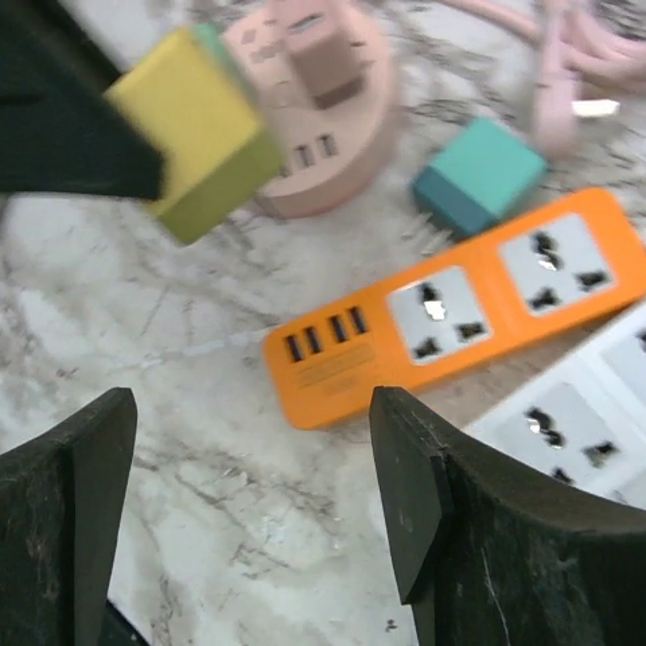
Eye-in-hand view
aligned with the yellow plug @ (179, 100) within 3 cm?
[A] No
[B] Yes
A
Distance of the orange power strip @ (544, 275) from the gripper fingertips?
[A] 48.5 cm
[B] 89.5 cm
[C] 14.2 cm
[D] 26.3 cm
C
teleop check: sideways distance from claw to the teal plug @ (477, 181)?
[A] left: 9.2 cm
[B] right: 9.2 cm
B
Report the distance the yellow plug @ (179, 100) lies ahead of the fingertips along the gripper's heading.
[A] 5.7 cm
[B] 1.3 cm
[C] 2.7 cm
A
Looking down the gripper's axis, how far ahead of the tips is the teal plug @ (477, 181)?
[A] 22.9 cm
[B] 12.5 cm
B
